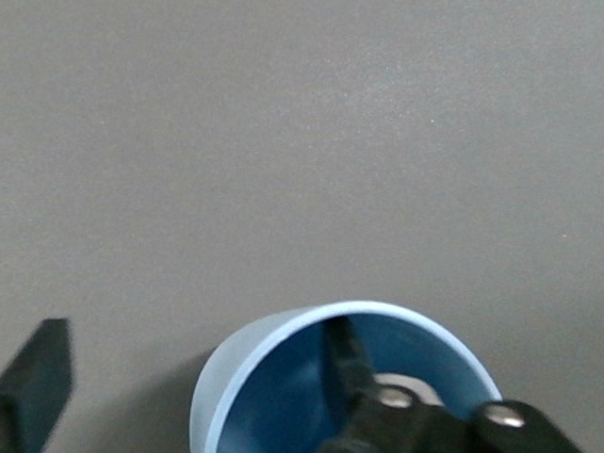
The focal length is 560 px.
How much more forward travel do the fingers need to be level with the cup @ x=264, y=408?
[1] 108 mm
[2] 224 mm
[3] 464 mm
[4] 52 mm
4
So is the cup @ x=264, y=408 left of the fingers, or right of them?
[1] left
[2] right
2
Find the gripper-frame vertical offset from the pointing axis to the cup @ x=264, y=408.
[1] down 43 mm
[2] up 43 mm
1
